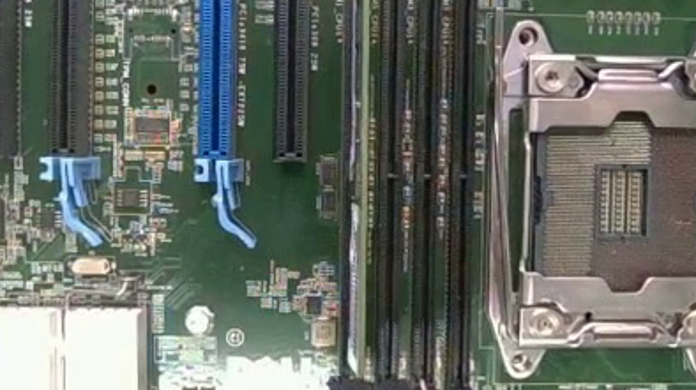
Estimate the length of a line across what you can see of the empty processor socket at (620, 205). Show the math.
Real size: about 8.4 cm
Endpoints: (620, 57), (620, 346)
Size in the image = 346 - 57 = 289 px
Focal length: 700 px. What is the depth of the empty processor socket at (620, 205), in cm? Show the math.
Distance from the camera = focal length * real size / size in the image = 700 * 8.4 / 289 = 20.3 cm
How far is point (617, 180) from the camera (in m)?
0.201
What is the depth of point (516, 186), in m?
0.201
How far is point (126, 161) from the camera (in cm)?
19.9
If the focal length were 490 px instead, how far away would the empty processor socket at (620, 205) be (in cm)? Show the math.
Distance from the camera = focal length * real size / size in the image = 490 * 8.4 / 289 = 14.2 cm
